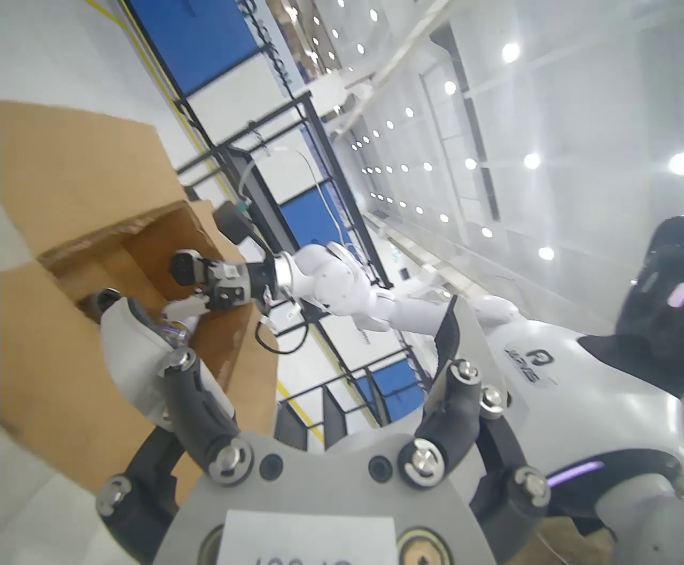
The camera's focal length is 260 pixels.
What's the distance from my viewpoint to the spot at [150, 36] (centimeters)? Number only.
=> 226.0
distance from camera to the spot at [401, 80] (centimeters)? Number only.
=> 480.8
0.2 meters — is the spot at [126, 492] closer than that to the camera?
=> yes
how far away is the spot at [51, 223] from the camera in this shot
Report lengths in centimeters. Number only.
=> 19.5
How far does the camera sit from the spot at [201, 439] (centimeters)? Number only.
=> 6.2
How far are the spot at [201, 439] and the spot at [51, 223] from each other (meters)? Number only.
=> 0.255
